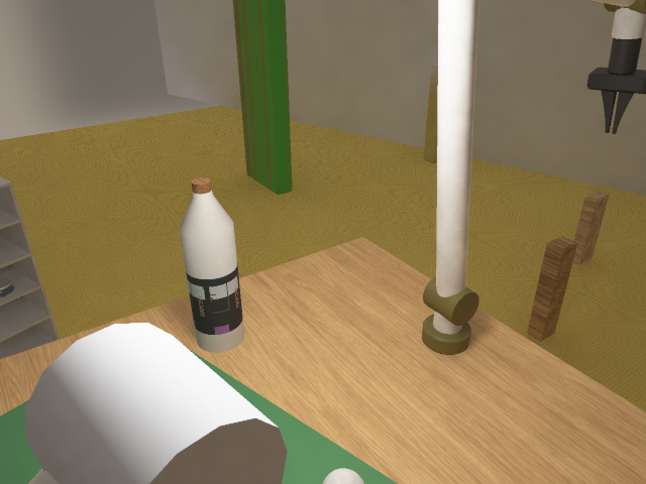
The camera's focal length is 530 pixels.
1. Say how far the bottle near column 212, row 270 is from pixel column 452, row 285.
Roughly 39.7 cm in a straight line.
2. From the camera's point of view, is the bottle near column 212, row 270 more than 40 cm away? Return a boolean.
True
3. Give me the range from the camera to pixel column 48, row 353.
Roughly 94.3 cm.
4. How far into the scene is pixel column 619, row 32, counting from the camera?
89.5 cm, roughly.
5. How far from the camera would you say pixel column 452, row 285 is?
87.5 cm, roughly.
6. is pixel column 255, row 285 behind pixel column 466, row 370 depth-wise
Return a boolean.
True
